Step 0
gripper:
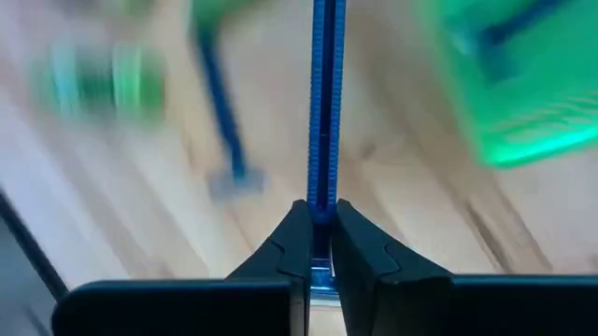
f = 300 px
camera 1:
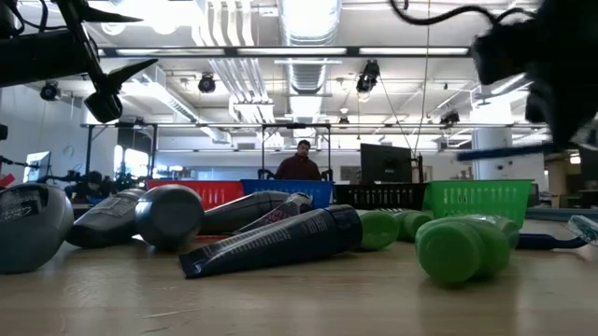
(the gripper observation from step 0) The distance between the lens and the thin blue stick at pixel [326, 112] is 9.7 cm.
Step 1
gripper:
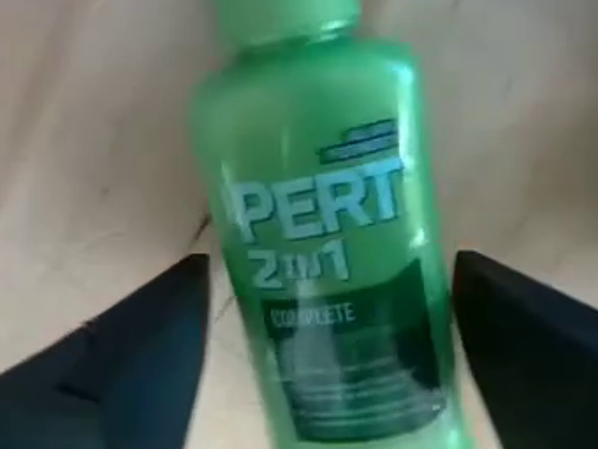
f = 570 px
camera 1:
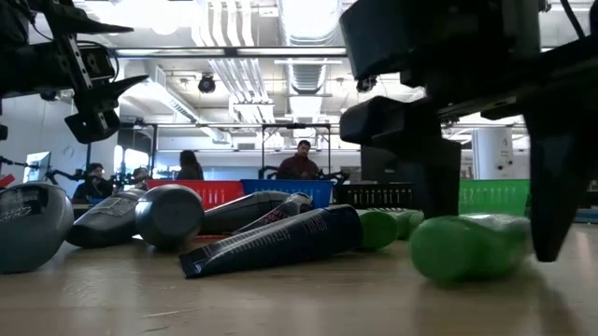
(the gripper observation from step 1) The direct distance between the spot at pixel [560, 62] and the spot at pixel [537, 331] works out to 5.3 cm.
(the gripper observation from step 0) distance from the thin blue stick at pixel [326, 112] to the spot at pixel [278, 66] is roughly 10.8 cm
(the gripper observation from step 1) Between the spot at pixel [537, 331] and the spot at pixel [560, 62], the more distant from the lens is the spot at pixel [560, 62].
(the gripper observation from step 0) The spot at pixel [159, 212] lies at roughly 23.9 cm from the camera.
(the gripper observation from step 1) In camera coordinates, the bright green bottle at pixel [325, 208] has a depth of 8.5 cm.
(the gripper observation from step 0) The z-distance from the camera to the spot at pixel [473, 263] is 18.1 cm.
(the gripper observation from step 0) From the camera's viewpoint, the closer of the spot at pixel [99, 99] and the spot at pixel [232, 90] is the spot at pixel [232, 90].
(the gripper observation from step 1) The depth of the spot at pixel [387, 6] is 10.2 cm.
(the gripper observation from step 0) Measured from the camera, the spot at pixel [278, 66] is 19.2 cm away.
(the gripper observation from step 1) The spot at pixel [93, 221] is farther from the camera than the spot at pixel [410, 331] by 2.6 cm.
